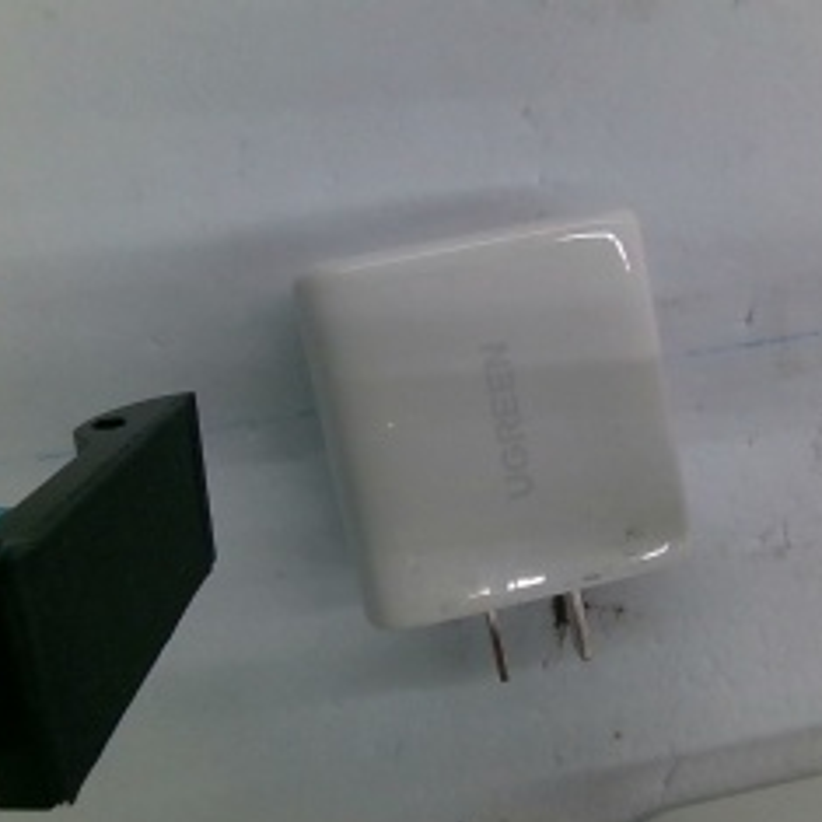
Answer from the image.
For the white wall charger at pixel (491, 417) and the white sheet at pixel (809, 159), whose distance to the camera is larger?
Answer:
The white sheet is deeper.
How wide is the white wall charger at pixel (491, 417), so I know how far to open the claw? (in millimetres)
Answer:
roughly 44mm
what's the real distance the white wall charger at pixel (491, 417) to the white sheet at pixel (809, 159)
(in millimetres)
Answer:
Around 76mm, point to point.
